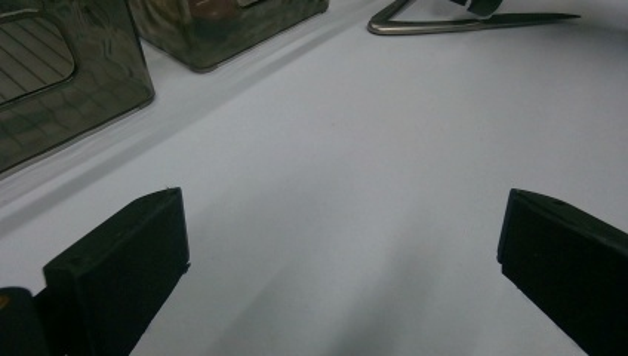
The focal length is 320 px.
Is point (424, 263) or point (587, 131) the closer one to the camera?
point (424, 263)

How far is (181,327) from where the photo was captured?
0.12 metres

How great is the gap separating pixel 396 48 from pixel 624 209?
18.3cm

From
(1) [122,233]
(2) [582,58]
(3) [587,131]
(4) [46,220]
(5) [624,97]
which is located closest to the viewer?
(1) [122,233]

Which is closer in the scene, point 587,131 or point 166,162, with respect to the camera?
point 166,162

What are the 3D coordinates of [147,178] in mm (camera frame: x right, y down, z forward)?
(-82, 1, 159)

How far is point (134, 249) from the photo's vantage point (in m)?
0.07

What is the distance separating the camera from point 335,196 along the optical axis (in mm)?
163

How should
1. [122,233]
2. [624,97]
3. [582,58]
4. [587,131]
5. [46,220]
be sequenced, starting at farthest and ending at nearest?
[582,58] > [624,97] > [587,131] > [46,220] > [122,233]

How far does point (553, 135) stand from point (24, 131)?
29.9 cm

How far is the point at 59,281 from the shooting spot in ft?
0.17

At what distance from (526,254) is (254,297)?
3.74 inches

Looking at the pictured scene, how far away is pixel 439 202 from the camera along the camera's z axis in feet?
0.55

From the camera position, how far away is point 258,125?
0.622 ft

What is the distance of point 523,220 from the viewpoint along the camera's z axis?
0.251 feet

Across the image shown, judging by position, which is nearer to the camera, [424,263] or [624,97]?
[424,263]

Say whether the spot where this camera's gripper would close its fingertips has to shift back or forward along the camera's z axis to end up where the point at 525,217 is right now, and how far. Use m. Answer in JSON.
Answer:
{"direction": "back", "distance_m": 0.036}

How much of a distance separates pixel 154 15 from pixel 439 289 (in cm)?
22.5

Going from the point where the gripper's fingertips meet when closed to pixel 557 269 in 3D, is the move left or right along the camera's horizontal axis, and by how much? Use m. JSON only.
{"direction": "right", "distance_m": 0.043}

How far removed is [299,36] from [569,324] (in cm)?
24.8

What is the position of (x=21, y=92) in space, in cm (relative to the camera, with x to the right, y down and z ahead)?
(-13.2, -3.8, 14.5)

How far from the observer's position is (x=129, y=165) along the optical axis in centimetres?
16.3

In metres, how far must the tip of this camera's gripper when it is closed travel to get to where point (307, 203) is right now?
0.05

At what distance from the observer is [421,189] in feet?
0.56

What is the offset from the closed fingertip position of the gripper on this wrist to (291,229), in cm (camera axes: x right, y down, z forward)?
(-2.1, 1.7, 3.6)

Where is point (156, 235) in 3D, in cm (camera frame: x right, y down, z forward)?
(-3.6, 1.3, 7.3)

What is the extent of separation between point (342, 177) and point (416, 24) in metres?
0.19
